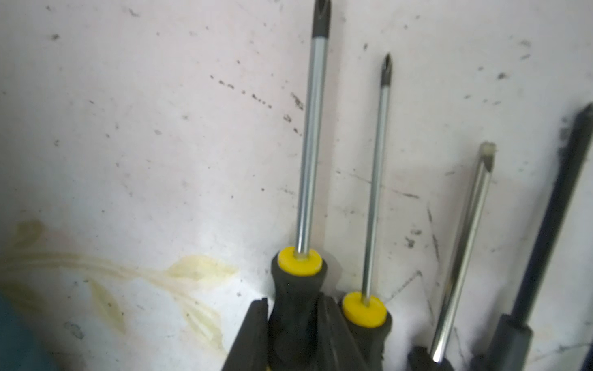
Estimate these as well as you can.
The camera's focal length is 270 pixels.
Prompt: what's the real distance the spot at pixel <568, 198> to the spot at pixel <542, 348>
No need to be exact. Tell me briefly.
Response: Approximately 0.06 m.

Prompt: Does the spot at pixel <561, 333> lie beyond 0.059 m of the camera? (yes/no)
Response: Yes

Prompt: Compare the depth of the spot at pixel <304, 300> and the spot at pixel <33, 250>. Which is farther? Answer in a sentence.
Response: The spot at pixel <33, 250> is the farther one.

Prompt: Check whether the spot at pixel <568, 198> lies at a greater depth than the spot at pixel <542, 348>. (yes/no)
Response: No

